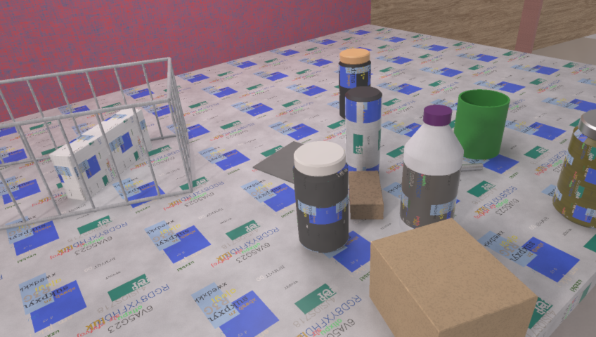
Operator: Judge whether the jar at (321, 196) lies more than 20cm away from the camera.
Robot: Yes
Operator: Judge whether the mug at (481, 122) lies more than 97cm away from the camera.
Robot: No
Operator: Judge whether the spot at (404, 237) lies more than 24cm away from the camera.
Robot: Yes
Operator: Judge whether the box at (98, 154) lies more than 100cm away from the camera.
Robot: No
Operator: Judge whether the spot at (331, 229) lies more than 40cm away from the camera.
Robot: Yes
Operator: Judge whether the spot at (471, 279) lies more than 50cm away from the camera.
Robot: No
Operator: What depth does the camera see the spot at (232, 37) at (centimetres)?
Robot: 121.9
